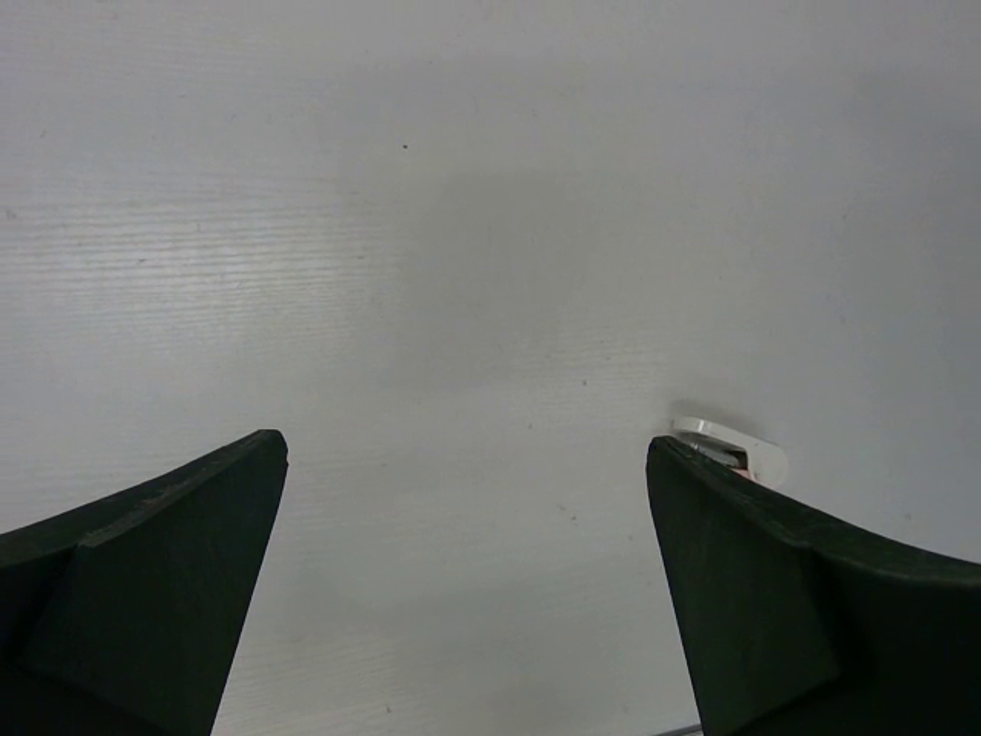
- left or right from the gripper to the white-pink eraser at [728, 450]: right
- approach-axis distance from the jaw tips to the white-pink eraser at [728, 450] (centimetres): 9.7
